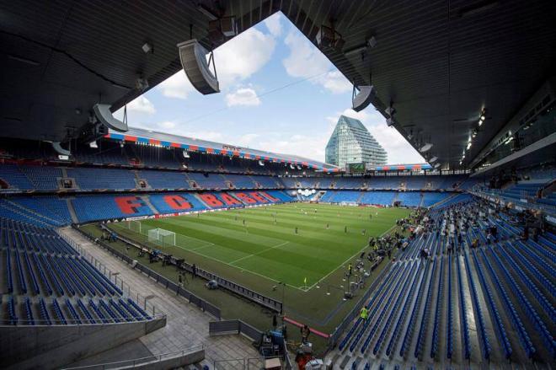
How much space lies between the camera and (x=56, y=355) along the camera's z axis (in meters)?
7.58

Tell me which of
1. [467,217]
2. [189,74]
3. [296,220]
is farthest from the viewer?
[296,220]

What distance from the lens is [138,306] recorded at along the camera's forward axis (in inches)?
447

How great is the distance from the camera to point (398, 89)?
10.7 m

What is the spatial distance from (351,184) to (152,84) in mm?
67414

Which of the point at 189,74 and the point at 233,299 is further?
the point at 233,299

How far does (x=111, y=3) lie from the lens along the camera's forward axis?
602cm

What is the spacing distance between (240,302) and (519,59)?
47.9ft

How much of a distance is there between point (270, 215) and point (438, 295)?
31523mm

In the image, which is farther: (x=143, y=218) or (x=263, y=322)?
(x=143, y=218)

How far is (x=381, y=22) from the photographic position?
629 centimetres

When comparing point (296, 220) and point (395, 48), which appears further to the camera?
point (296, 220)

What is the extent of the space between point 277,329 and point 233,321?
1.81 metres

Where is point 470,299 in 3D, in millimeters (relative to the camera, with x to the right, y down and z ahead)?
(7991, 4756, 10617)

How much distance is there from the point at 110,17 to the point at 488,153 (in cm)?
3268

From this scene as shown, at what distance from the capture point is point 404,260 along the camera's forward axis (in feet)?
62.2

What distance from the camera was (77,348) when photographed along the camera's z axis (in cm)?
798

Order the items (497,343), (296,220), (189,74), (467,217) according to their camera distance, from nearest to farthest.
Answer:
(189,74), (497,343), (467,217), (296,220)

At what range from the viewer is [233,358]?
29.0ft

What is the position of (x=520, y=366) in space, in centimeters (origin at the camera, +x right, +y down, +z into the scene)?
(602, 450, 636)

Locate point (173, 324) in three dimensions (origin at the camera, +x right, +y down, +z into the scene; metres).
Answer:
(-4.44, 5.89, 10.83)

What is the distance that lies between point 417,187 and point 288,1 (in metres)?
66.4

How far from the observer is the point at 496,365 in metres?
6.66
